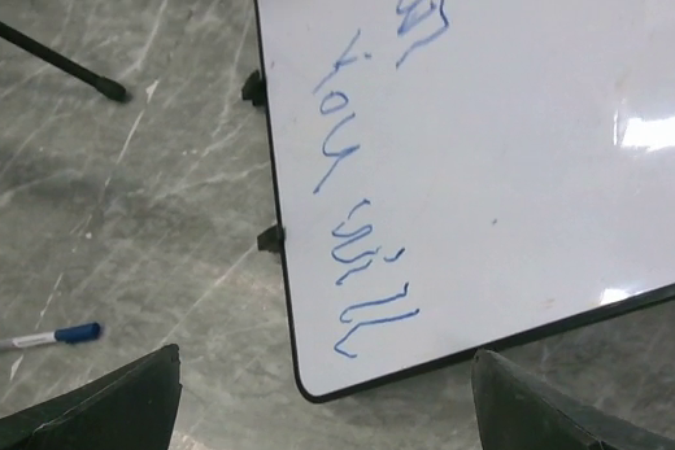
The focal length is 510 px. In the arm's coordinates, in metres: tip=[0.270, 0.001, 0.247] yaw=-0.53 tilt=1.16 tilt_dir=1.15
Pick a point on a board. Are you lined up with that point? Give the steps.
Board: pixel (505, 164)
Spot straight below the gripper: (421, 407)
Gap right in the image ≈ 0.063 m
Gap up in the image ≈ 0.111 m
Image right, in the arm's axes = (cos(yaw), sin(yaw)) = (cos(-0.53), sin(-0.53)) = (0.863, -0.506)
Image up, in the arm's axes = (-sin(yaw), cos(yaw)) = (0.506, 0.863)
Move = gap right · image right + gap up · image up = 0.063 · (0.863, -0.506) + 0.111 · (0.506, 0.863) = (0.111, 0.064) m
Goal = tip + move = (0.270, 0.001) + (0.111, 0.064) = (0.381, 0.065) m
Distance to move = √(0.111² + 0.064²) = 0.128 m
Lined up (within 0.02 m)? 0.128 ≥ 0.02, so no
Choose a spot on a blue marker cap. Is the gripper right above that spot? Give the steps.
Blue marker cap: pixel (78, 333)
Spot straight below the gripper: (421, 407)
Gap right in the image ≈ -0.299 m
Gap up in the image ≈ 0.068 m
Image right, in the arm's axes = (cos(yaw), sin(yaw)) = (cos(-0.53), sin(-0.53)) = (0.863, -0.506)
Image up, in the arm's axes = (-sin(yaw), cos(yaw)) = (0.506, 0.863)
Move = gap right · image right + gap up · image up = -0.299 · (0.863, -0.506) + 0.068 · (0.506, 0.863) = (-0.224, 0.210) m
Goal = tip + move = (0.270, 0.001) + (-0.224, 0.210) = (0.046, 0.211) m
Distance to move = √((-0.224)² + 0.210²) = 0.307 m
Lined up (within 0.02 m)? 0.307 ≥ 0.02, so no
